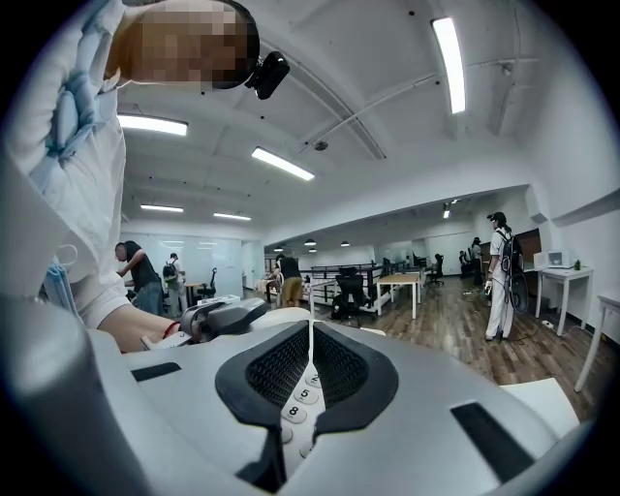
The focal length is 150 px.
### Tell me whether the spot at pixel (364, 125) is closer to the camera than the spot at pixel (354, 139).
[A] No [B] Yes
B

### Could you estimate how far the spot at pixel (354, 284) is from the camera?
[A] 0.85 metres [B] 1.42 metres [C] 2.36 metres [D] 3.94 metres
C

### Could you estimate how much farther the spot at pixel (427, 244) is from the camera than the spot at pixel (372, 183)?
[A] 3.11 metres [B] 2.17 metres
B

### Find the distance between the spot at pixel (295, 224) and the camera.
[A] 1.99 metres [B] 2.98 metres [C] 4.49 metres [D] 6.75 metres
C

